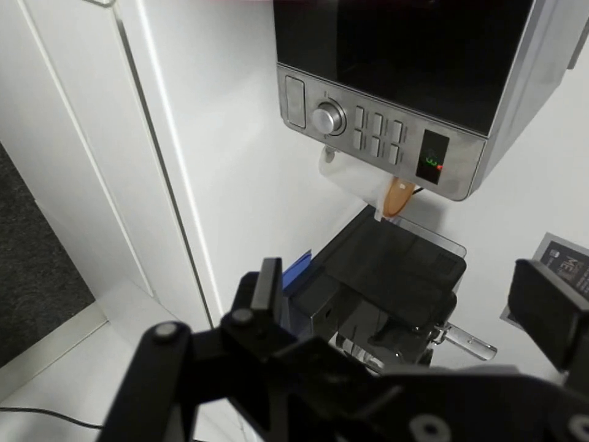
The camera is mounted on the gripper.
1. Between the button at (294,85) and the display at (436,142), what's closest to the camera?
The display, I think.
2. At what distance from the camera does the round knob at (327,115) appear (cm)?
I'd say 46 centimetres.
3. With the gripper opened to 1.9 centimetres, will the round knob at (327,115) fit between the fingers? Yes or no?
No.
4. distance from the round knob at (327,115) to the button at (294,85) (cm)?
approx 6 centimetres
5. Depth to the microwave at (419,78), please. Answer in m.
Approximately 0.38 metres.
